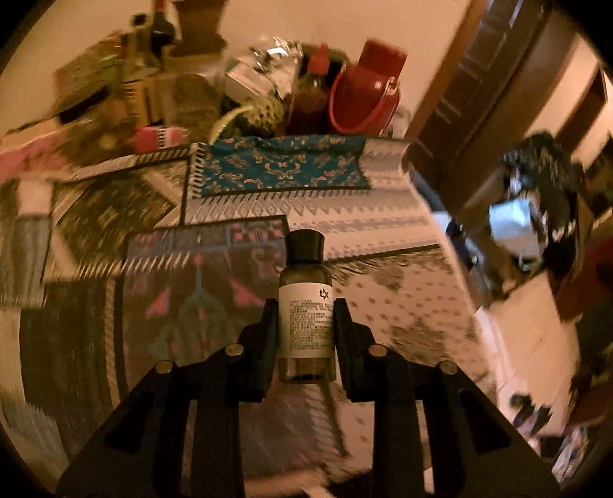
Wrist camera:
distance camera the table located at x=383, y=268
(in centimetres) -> Estimated at 27.2 cm.
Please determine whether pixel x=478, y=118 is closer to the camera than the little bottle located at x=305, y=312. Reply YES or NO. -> NO.
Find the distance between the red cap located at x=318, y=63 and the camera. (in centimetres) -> Roughly 26.0 cm from the viewpoint.
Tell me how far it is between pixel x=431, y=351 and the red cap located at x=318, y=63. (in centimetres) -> I'd say 40.5 cm.
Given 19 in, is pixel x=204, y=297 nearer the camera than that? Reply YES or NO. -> YES.
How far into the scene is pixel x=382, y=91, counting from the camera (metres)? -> I'd estimate 0.261 m.
